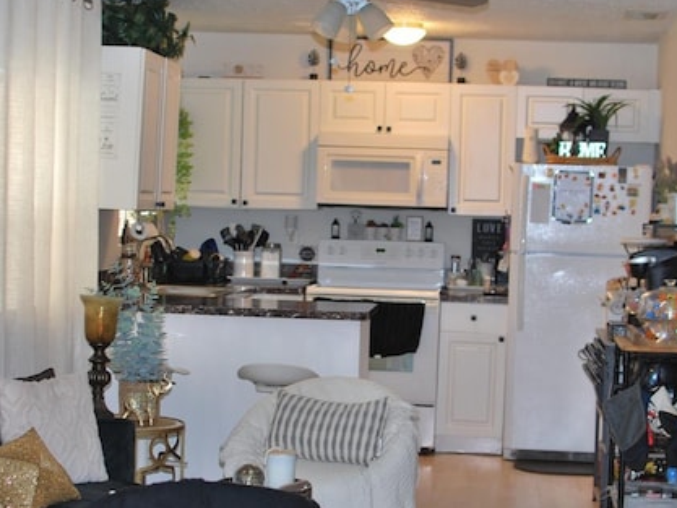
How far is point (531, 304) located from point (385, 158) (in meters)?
1.31

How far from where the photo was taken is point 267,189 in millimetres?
8050

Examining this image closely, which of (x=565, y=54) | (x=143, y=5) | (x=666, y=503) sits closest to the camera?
(x=666, y=503)

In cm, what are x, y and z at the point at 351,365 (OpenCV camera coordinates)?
(6, 53, 600)

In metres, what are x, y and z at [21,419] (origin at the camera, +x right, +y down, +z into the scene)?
(-1.12, 0.58, 4.44)

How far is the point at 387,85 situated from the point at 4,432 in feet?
13.8

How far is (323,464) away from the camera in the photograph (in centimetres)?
492

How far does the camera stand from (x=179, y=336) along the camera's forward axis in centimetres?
608

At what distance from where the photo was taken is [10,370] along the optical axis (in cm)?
561

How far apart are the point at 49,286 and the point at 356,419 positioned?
184 centimetres

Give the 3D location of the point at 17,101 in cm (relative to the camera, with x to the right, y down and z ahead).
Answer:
(-144, -68, 566)

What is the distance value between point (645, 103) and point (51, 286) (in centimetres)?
378

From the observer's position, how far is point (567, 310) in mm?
7292

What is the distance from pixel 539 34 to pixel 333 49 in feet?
4.28

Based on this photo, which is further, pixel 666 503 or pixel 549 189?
pixel 549 189

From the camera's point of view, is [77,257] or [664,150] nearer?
[77,257]

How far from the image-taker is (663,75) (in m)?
7.81

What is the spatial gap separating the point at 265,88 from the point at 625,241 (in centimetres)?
271

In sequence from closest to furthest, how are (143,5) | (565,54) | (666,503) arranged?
(666,503), (143,5), (565,54)

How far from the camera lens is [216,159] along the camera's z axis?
8.03 meters

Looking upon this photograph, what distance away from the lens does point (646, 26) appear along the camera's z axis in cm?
751

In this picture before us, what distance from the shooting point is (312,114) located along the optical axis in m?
7.98

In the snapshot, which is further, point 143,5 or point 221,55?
point 221,55
